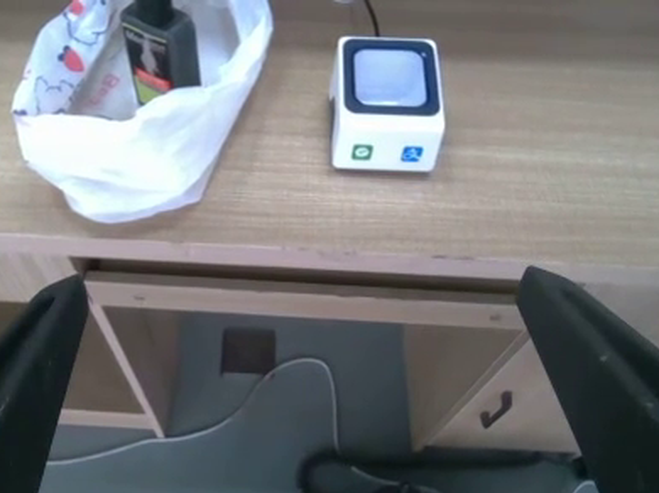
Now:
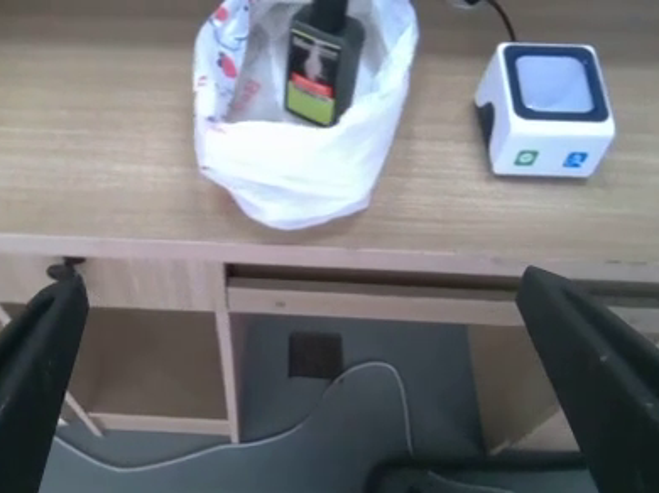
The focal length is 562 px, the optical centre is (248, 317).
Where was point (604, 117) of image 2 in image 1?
[435, 111]
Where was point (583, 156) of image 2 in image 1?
[419, 150]
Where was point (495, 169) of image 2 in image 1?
[335, 163]
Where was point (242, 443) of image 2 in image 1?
[168, 437]
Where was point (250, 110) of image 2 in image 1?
[107, 104]
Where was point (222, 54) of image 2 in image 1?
[67, 49]
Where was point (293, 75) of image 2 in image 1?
[135, 69]
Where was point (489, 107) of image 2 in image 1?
[333, 101]
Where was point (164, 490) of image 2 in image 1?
[88, 483]
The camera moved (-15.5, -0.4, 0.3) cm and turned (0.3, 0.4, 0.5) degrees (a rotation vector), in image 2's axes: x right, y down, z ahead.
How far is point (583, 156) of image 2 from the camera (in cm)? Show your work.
In image 1: (419, 150)
Lens distortion: small
With the camera's turn undone = (419, 150) rotated by (-0.3, -0.4, -0.5) degrees = (413, 152)
Disparity in x = 413 - 583 = -170 px
Pixels from centre = 413 - 248 = 165 px
Depth = (focal length · move right - pixels from centre · move ahead) / disparity = (562 · (-15.5) - 165 · 0.3) / (-170) = (-8711 - 49.5) / (-170) = -8760.5 / (-170) = 51.5 cm
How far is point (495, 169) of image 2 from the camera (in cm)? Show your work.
In image 1: (335, 163)
Lens distortion: small
With the camera's turn undone = (335, 163) rotated by (-0.3, -0.4, -0.5) degrees = (330, 166)
Disparity in x = 330 - 495 = -165 px
Pixels from centre = 330 - 248 = 82 px
Depth = (focal length · move right - pixels from centre · move ahead) / disparity = (562 · (-15.5) - 82 · 0.3) / (-165) = (-8711 - 24.6) / (-165) = -8735.6 / (-165) = 52.9 cm
